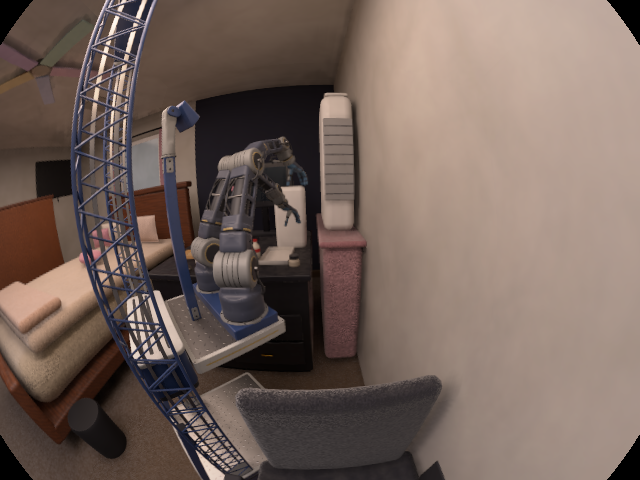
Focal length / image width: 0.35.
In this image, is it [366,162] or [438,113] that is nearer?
[438,113]

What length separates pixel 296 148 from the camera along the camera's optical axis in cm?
268.8

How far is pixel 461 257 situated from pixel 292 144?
266.6cm

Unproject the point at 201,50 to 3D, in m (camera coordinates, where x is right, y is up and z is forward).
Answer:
(-1.042, 1.666, 1.288)

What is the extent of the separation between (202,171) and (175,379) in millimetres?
2901

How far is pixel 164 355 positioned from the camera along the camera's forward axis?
409 mm

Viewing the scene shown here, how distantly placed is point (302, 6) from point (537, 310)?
1.90m

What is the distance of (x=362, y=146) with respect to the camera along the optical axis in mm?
1261

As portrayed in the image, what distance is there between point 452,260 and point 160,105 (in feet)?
11.96

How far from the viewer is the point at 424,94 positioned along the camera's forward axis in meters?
0.47

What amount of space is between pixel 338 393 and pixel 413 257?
0.46 meters

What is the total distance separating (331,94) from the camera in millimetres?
1297

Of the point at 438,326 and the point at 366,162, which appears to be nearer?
the point at 438,326

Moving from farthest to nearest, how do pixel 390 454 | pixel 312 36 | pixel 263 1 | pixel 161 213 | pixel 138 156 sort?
pixel 138 156, pixel 161 213, pixel 312 36, pixel 263 1, pixel 390 454

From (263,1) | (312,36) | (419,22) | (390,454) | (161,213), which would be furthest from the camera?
(161,213)

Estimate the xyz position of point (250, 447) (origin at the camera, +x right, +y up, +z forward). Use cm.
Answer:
(-33.3, -99.5, 71.9)

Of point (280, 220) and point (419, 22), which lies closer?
point (419, 22)

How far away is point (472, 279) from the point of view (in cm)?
36.5

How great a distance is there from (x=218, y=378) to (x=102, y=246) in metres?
1.49

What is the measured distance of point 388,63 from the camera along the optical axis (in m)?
0.66

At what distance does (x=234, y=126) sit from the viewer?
8.428 ft

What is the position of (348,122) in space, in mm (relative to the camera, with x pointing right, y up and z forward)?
(181, 745, 1291)

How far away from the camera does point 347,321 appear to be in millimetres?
1466
